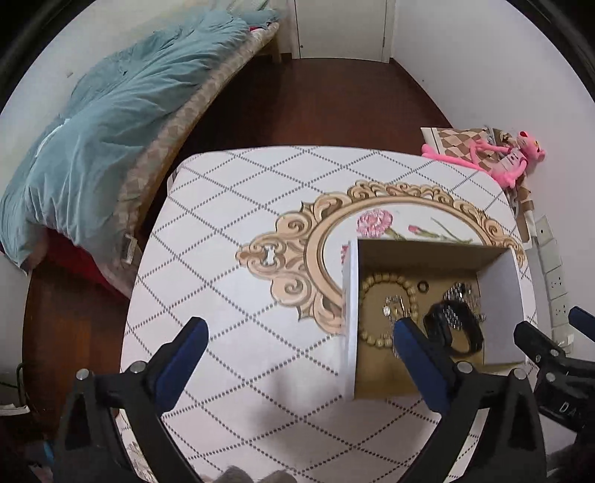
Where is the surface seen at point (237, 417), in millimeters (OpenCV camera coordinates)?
(-63, 167, 181)

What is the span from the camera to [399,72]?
1.425 m

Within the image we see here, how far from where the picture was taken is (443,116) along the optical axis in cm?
98.1

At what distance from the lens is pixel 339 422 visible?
0.571ft

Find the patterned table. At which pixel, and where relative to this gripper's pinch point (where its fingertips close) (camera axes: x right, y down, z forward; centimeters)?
[238, 260], offset (-6.9, -2.6, 12.5)

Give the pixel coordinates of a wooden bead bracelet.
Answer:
(387, 282)

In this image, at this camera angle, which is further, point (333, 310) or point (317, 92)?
point (317, 92)

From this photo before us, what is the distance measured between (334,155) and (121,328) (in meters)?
0.945

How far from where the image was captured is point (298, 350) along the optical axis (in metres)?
0.210

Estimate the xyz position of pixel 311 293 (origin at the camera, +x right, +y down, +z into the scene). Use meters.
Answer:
(0.012, 0.043, 0.234)

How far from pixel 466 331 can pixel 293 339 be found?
0.190m

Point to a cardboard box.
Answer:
(500, 294)

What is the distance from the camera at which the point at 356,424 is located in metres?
0.172

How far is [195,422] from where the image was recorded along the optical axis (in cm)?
17.6

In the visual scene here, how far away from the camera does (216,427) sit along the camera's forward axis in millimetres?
175

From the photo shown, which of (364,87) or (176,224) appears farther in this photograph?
(364,87)

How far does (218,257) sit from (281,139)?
945 mm

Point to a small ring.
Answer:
(423, 286)

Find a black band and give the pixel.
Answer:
[457, 331]

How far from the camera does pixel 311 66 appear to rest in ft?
4.922

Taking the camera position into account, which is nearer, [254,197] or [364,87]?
[254,197]

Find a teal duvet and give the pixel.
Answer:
[104,123]

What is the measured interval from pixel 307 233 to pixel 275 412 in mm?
199
